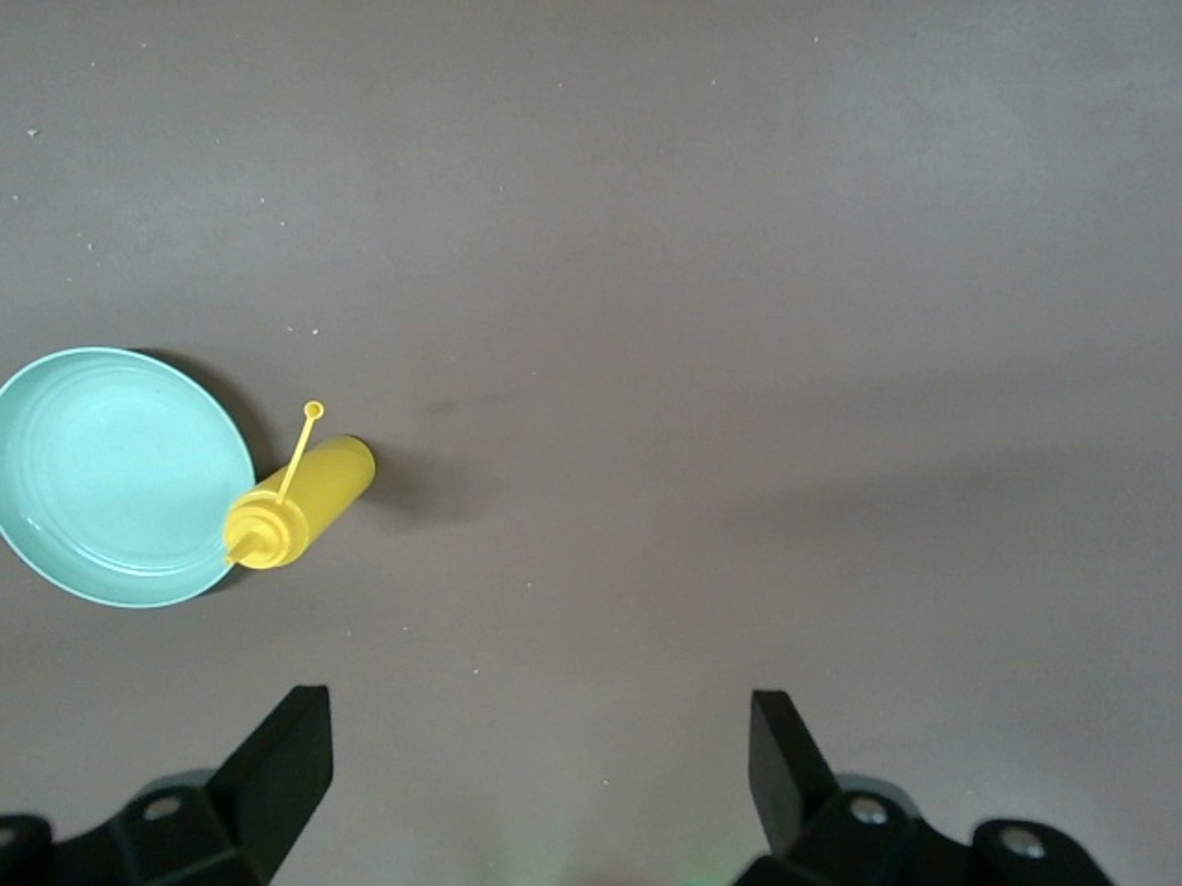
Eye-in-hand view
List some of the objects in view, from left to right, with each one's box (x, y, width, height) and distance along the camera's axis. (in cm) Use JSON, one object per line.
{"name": "turquoise plate", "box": [0, 347, 255, 260], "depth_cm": 53.4}
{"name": "yellow squeeze bottle", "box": [223, 401, 152, 168], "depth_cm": 39.5}

